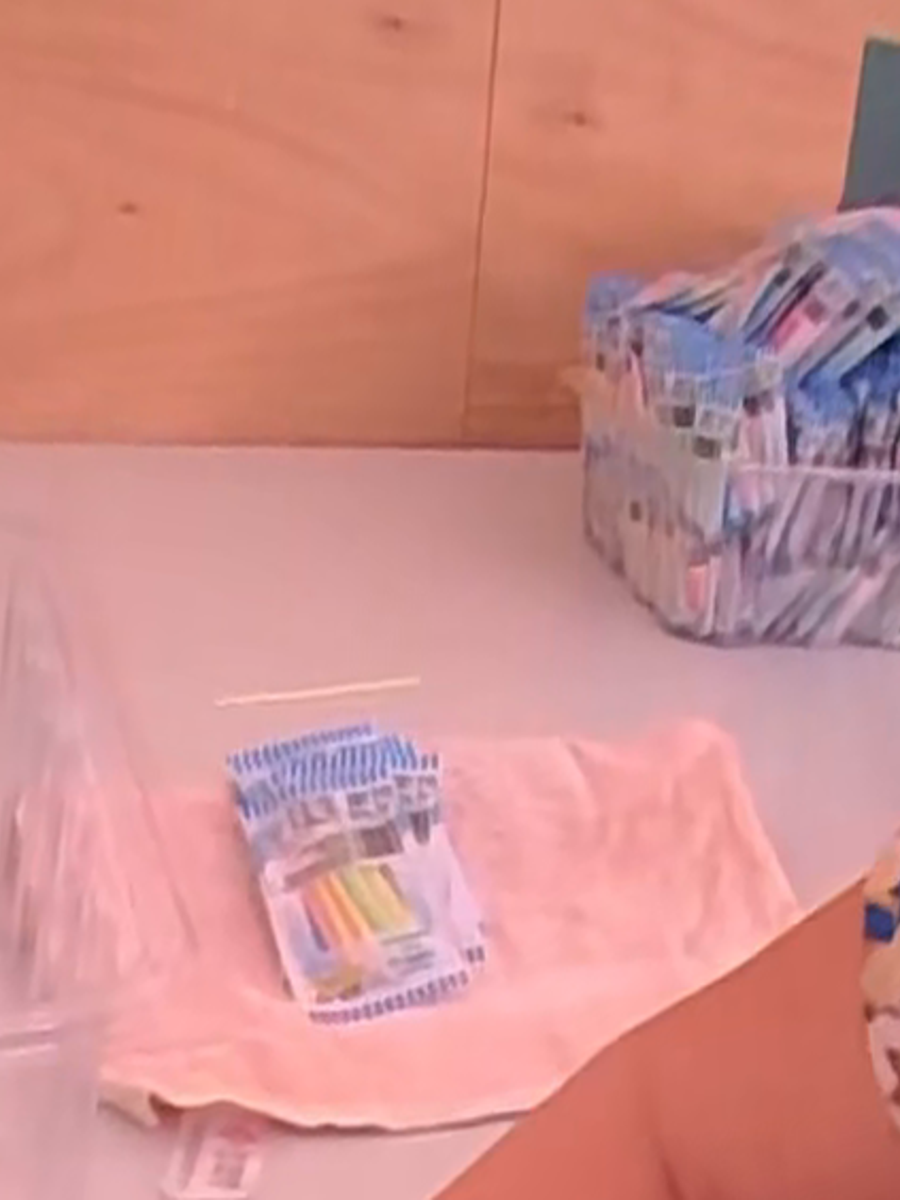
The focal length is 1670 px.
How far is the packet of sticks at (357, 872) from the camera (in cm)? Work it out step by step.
Endpoints: (321, 730), (398, 1011)
True span ~ 11.9 cm
Apparent span = sqrt((398 - 321)**2 + (1011 - 730)**2) = 291 px
Distance from the camera = focal length * true span / apparent span = 1670 * 11.9 / 291 = 68.3 cm
